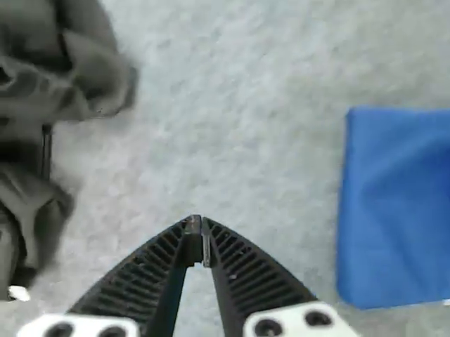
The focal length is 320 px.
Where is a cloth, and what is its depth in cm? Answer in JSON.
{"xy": [394, 229], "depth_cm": 22.8}
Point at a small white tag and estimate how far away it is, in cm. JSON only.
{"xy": [19, 293], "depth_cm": 21.7}
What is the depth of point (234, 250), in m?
0.106
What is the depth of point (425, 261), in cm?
23.1
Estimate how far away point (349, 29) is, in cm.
21.0
